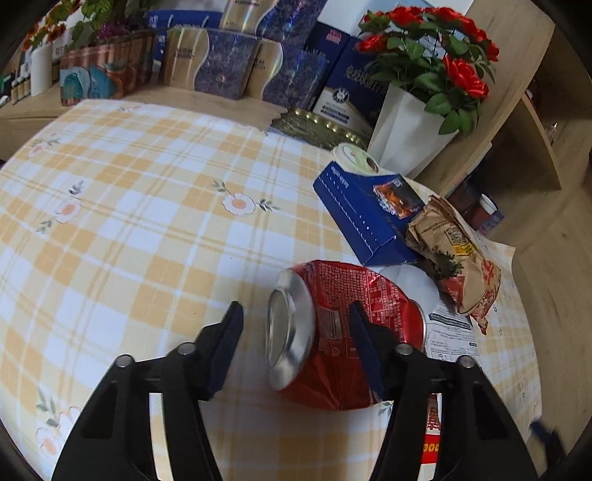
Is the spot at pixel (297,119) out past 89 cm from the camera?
no
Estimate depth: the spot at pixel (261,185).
23.0 cm
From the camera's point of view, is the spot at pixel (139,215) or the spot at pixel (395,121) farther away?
the spot at pixel (395,121)
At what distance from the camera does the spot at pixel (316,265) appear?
14.2 cm
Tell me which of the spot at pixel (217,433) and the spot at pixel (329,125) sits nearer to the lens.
the spot at pixel (217,433)
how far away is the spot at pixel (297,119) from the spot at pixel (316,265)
45.2 cm
